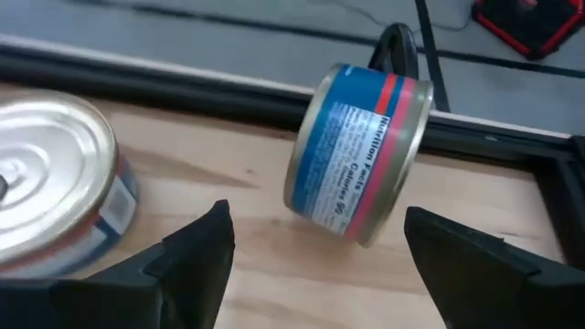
Tell me the distance from the viewpoint to the gold-topped tin near [55, 178]. Give it in millimeters. Return JSON.
Answer:
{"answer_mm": 132}
Who is nearer to the camera, the spot at pixel [523, 79] or the spot at pixel [283, 213]? Return JSON.
Answer:
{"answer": "spot at pixel [283, 213]"}
Estimate depth: the spot at pixel [310, 291]. Give it in millimeters. Return JSON.
Answer:
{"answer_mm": 158}
Is the spot at pixel [357, 102] further back in the scene than the spot at pixel [48, 20]? Return JSON.
Answer:
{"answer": false}
depth of the spot at pixel [437, 49]
Give it in millimeters. Return JSON.
Answer:
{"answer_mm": 1695}
What distance separates the spot at pixel [284, 109] from the camera in millimeters? Return JSON.
Answer:
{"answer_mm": 207}
How far is the gold-topped tin near [55, 178] to the spot at pixel [437, 49] in millimeters? Return JSON.
Answer:
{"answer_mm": 1926}
